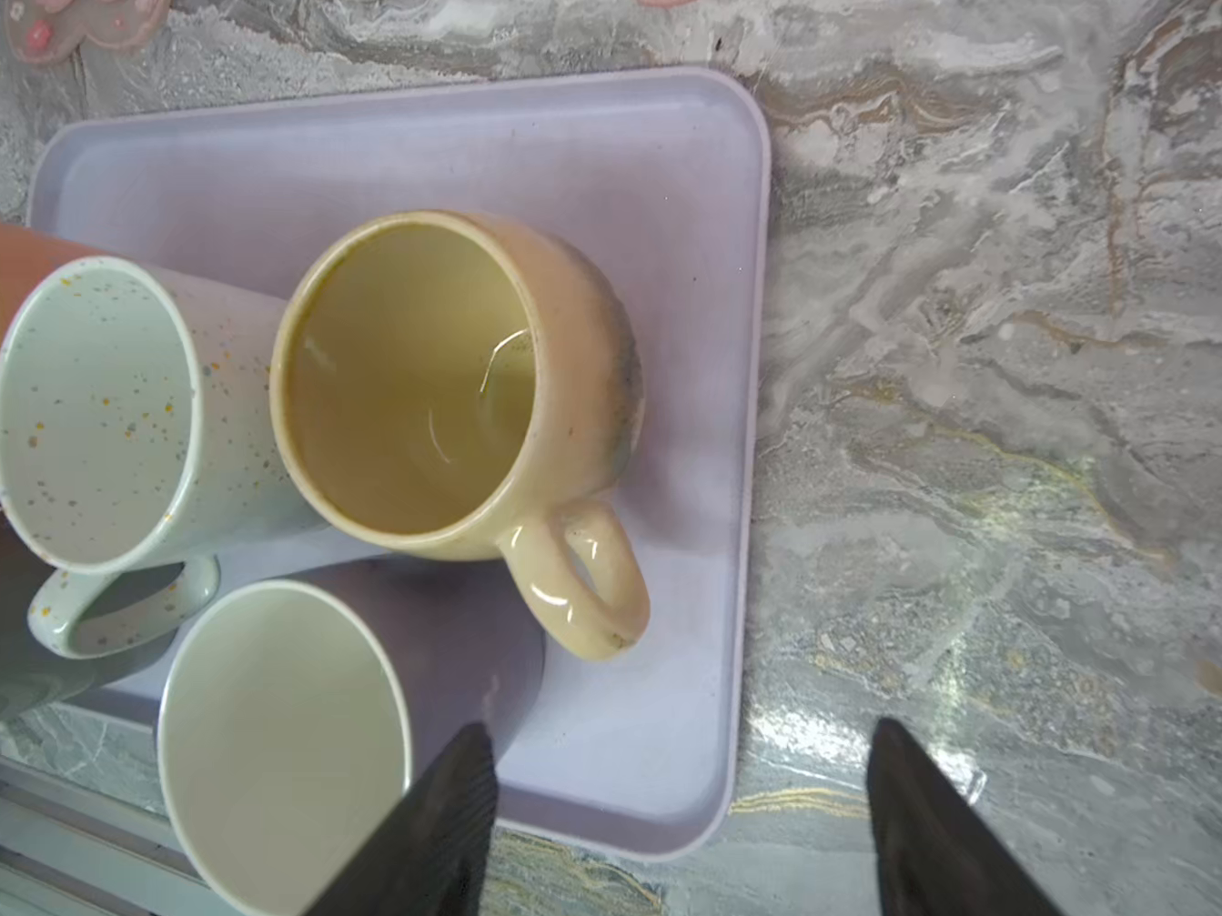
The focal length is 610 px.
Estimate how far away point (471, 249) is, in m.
0.177
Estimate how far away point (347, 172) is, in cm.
27.9
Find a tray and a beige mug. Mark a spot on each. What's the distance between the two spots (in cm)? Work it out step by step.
Tray: pixel (625, 160), depth ~ 24.4 cm
Beige mug: pixel (455, 368), depth ~ 22.7 cm
Difference across the image ~ 10.0 cm
Depth difference = 24.4 - 22.7 = 1.7 cm
Straight-line distance = sqrt(difference across the image**2 + depth difference**2) = sqrt(10.0**2 + 1.7**2) = 10.1 cm
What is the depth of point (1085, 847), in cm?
19.5
